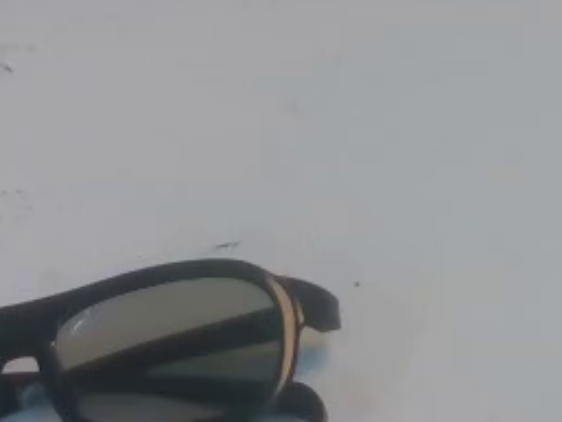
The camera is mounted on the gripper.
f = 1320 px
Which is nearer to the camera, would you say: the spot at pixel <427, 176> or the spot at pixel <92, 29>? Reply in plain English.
The spot at pixel <427, 176>, I think.
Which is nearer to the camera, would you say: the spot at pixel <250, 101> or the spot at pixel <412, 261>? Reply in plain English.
The spot at pixel <412, 261>, I think.
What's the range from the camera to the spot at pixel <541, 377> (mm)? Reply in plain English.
346 mm.
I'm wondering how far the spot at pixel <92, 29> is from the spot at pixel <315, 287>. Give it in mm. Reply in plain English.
roughly 193 mm
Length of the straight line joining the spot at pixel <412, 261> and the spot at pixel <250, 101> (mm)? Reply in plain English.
Estimated: 104 mm.
